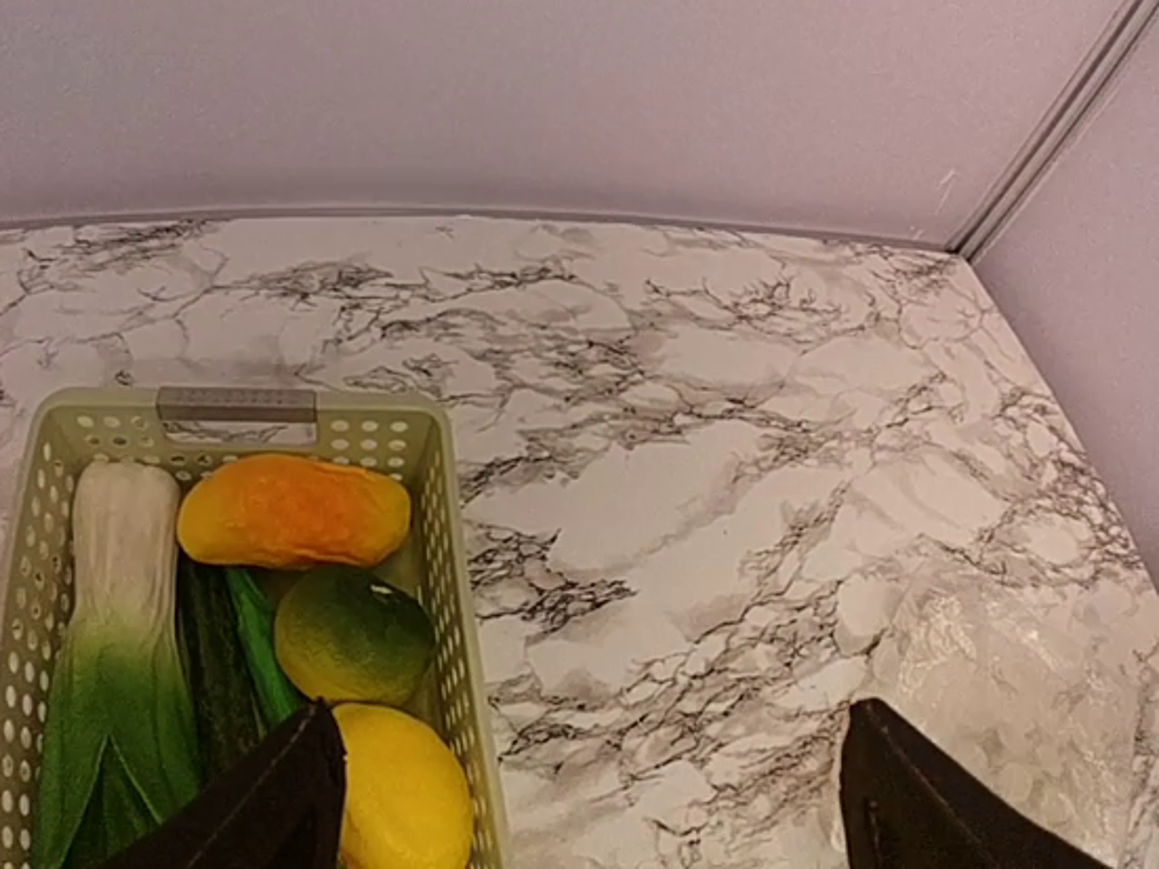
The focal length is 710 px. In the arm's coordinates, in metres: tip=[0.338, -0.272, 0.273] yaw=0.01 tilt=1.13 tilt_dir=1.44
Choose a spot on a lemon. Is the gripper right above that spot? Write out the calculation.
Lemon: pixel (409, 800)
Spot straight below the gripper: (447, 817)
Error right in the picture ≈ -0.016 m
Error up in the picture ≈ 0.005 m
Picture right, in the arm's axes = (cos(yaw), sin(yaw)) = (cos(0.01), sin(0.01)) = (1.000, 0.010)
Picture up, in the arm's axes = (-sin(yaw), cos(yaw)) = (-0.010, 1.000)
Move = error right * picture right + error up * picture up = -0.016 * (1.000, 0.010) + 0.005 * (-0.010, 1.000) = (-0.016, 0.005) m
Target = tip + move = (0.338, -0.272) + (-0.016, 0.005) = (0.322, -0.267) m
Distance to move = sqrt((-0.016)^2 + 0.005^2) = 0.017 m
Lined up (within 0.02 m)? 0.017 < 0.02, so yes
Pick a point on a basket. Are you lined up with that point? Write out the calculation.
Basket: pixel (394, 436)
Spot straight below the gripper: (447, 817)
Error right in the picture ≈ -0.040 m
Error up in the picture ≈ 0.180 m
Picture right, in the arm's axes = (cos(yaw), sin(yaw)) = (cos(0.01), sin(0.01)) = (1.000, 0.010)
Picture up, in the arm's axes = (-sin(yaw), cos(yaw)) = (-0.010, 1.000)
Move = error right * picture right + error up * picture up = -0.040 * (1.000, 0.010) + 0.180 * (-0.010, 1.000) = (-0.042, 0.180) m
Target = tip + move = (0.338, -0.272) + (-0.042, 0.180) = (0.296, -0.092) m
Distance to move = sqrt((-0.042)^2 + 0.180^2) = 0.185 m
Lined up (within 0.02 m)? 0.185 >= 0.02, so no
